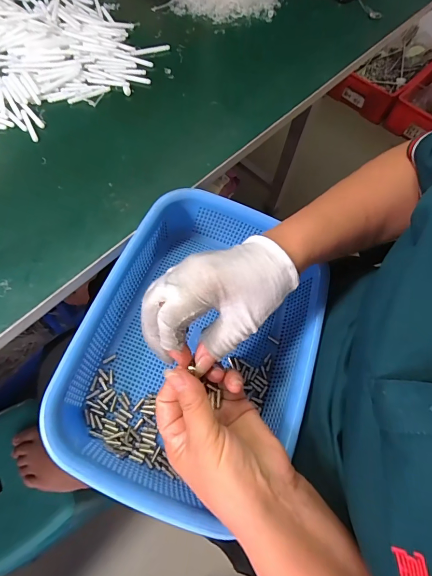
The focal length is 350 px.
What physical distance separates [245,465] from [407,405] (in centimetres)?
12.2

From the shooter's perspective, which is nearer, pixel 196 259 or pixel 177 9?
pixel 196 259

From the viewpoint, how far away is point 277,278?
0.271 meters

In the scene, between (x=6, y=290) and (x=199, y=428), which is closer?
(x=199, y=428)

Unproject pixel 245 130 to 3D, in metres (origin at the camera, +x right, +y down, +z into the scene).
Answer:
(0.038, -0.206, 0.424)

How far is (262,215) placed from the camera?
0.389 meters

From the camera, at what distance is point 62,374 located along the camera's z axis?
296mm

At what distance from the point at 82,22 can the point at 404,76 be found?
4.445 feet

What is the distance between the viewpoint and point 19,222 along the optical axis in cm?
36.2

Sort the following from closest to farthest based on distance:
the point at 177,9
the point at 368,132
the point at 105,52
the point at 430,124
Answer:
the point at 105,52 < the point at 177,9 < the point at 430,124 < the point at 368,132

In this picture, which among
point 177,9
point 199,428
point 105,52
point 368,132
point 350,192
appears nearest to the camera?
point 199,428

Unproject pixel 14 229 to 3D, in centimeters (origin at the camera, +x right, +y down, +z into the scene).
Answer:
(-21.8, -6.5, 35.9)

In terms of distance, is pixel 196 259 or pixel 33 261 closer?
pixel 196 259

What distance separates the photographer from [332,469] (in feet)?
1.032

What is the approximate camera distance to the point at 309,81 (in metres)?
0.467

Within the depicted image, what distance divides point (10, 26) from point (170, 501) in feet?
2.071

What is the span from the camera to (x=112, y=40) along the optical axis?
45.9cm

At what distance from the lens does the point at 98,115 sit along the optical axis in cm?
42.1

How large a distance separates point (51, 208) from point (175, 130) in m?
0.179

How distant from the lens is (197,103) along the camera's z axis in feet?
1.421

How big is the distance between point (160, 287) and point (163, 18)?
0.482 meters

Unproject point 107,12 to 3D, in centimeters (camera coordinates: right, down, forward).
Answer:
(-17.1, -43.3, 48.5)

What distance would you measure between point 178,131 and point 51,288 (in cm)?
24.3
